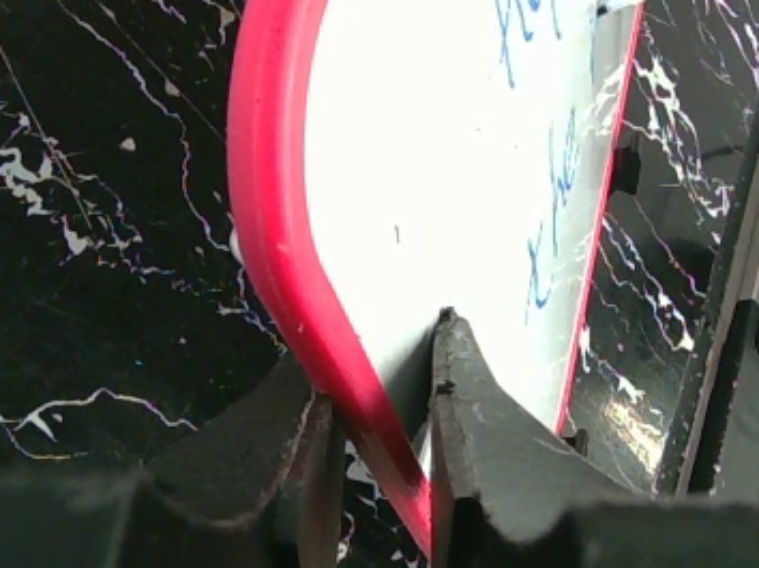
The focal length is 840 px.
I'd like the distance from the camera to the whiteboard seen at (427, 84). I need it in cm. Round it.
12 cm
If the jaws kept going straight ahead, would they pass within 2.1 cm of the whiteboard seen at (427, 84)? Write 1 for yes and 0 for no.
0
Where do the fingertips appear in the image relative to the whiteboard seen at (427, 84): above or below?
below
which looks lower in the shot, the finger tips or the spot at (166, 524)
the spot at (166, 524)
